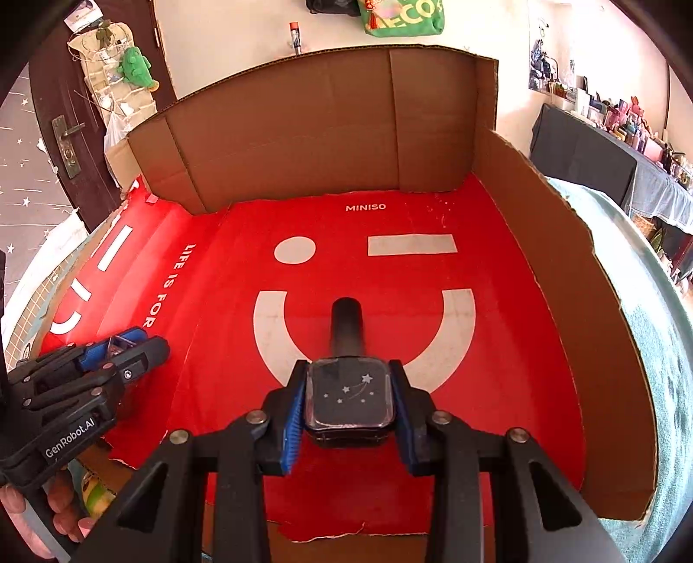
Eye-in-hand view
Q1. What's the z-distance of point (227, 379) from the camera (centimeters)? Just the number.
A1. 13.5

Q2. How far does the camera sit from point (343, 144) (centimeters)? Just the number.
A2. 19.8

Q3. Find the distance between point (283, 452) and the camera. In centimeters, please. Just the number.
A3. 6.5

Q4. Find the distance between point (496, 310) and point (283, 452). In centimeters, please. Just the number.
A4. 13.4

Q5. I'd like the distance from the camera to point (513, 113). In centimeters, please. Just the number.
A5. 85.6

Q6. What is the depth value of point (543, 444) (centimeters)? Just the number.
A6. 8.3

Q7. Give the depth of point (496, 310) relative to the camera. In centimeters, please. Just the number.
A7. 13.9

